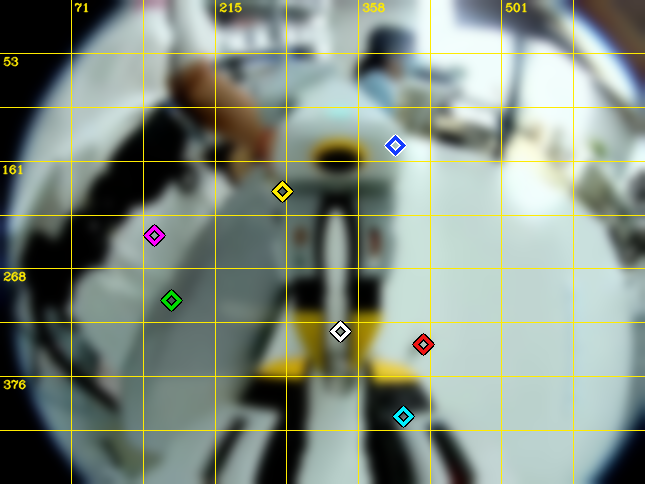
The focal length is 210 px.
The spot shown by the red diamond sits 22cm from the camera.
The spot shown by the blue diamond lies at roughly 9cm from the camera.
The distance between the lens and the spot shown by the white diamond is 29cm.
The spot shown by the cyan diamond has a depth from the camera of 6cm.
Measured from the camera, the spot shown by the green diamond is 21cm away.
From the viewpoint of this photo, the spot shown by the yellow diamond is 14cm away.
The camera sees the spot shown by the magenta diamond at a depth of 15cm.
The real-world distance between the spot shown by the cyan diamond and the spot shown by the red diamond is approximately 18cm.
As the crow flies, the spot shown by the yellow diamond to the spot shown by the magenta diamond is 13cm.
